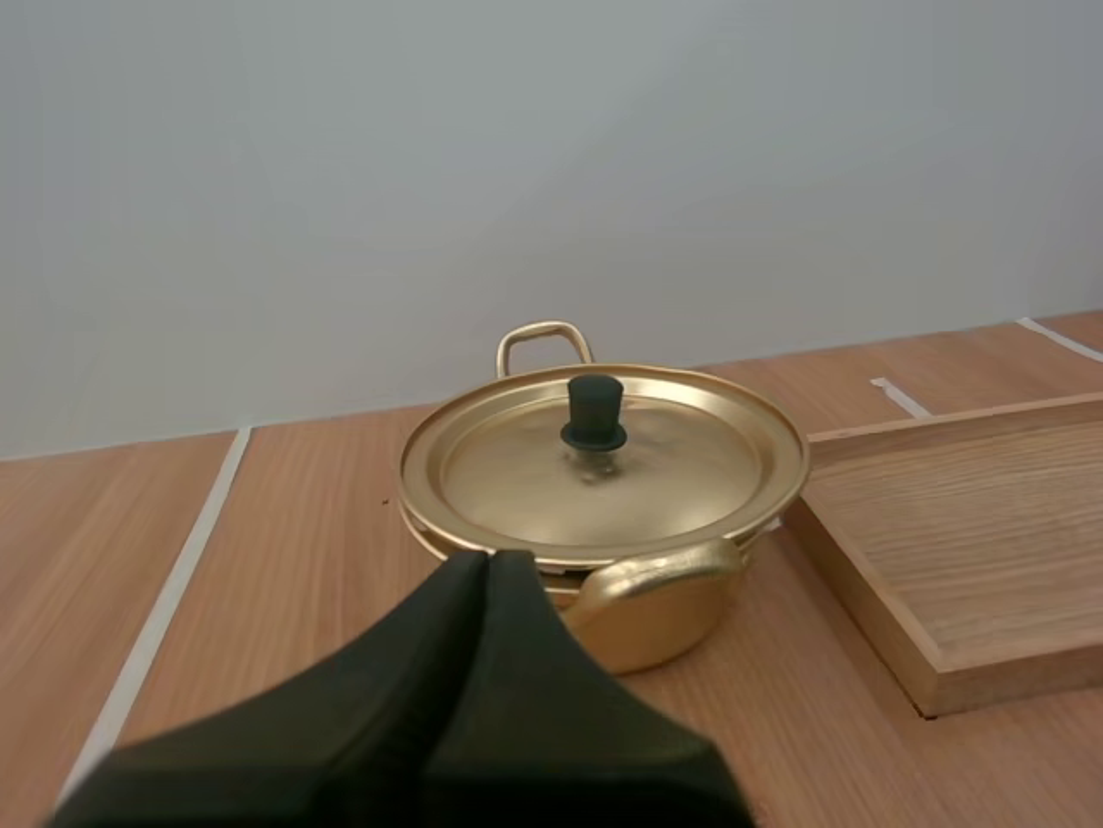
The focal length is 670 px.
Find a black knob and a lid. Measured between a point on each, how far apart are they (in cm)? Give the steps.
Black knob: at (595, 430), depth ≈ 27.7 cm
Lid: at (588, 464), depth ≈ 27.4 cm
Gap in the image plane ≈ 1.4 cm
Depth gap = 27.7 − 27.4 = 0.3 cm
Straight-line distance = √(gap in the image plane² + depth gap²) = √(1.4² + 0.3²) = 1.4 cm
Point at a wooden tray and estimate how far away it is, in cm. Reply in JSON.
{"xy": [952, 530], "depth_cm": 32.0}
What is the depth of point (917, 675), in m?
0.25
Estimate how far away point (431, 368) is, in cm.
47.8
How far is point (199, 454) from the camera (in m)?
0.45
